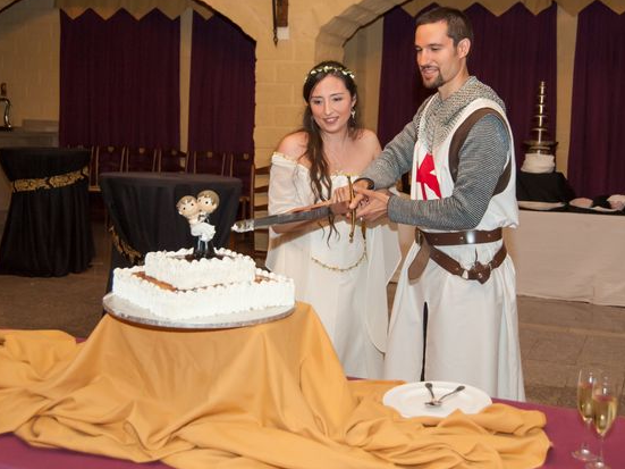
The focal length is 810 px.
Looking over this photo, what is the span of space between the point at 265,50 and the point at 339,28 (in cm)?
68

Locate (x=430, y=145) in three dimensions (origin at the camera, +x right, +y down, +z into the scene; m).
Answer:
(0.37, -0.27, 2.51)

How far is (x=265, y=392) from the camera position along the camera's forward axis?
72.7 inches

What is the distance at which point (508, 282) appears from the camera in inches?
100

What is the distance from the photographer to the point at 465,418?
6.10 feet

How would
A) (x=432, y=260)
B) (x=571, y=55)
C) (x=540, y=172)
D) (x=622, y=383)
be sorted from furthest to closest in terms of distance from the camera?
(x=571, y=55) → (x=540, y=172) → (x=622, y=383) → (x=432, y=260)

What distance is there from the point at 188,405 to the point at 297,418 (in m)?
0.26

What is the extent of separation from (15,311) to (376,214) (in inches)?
138

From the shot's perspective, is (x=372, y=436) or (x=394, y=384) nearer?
(x=372, y=436)

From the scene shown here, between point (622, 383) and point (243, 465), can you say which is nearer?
point (243, 465)

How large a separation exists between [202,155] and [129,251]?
17.4 feet

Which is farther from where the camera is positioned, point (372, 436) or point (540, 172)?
point (540, 172)

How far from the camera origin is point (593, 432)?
5.56 ft

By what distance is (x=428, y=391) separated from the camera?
2045 millimetres

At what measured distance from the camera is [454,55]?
2372mm

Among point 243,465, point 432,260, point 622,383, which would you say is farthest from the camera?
point 622,383

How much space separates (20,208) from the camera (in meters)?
6.37

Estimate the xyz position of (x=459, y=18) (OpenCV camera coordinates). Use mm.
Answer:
(427, -625, 2346)

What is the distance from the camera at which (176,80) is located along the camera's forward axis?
960cm

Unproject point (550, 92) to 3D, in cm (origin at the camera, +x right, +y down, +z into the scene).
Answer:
(235, -140, 796)

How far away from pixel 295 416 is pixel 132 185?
7.60ft

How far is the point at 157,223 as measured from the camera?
387cm

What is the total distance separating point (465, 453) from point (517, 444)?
0.15 meters
